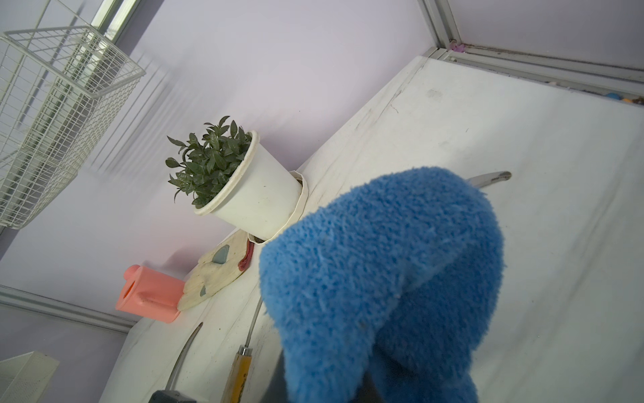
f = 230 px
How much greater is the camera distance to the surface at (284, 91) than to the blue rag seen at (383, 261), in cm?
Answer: 40.3
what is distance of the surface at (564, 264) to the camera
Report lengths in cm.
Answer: 16.3
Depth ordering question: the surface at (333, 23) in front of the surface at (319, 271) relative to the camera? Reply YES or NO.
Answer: NO.
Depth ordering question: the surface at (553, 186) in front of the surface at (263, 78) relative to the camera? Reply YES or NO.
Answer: YES.
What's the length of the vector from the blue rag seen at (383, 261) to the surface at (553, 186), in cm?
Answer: 22.6
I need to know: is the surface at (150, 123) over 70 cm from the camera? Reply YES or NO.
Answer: NO.
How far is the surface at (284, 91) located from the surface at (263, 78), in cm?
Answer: 4.7
